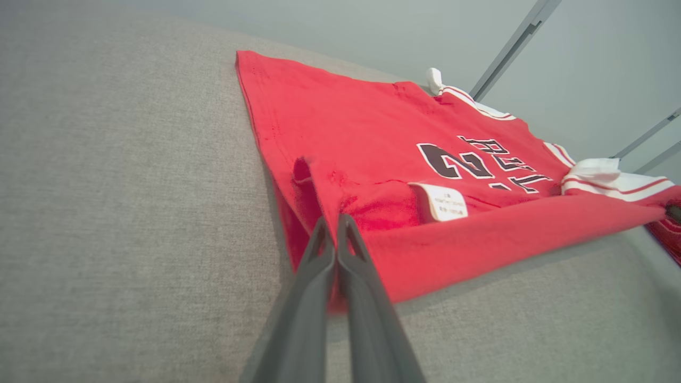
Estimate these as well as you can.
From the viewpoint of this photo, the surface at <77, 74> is 17.4 centimeters away.
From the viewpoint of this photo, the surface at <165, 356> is 10.1 centimeters away.
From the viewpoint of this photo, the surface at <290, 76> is 25.2 centimeters away.
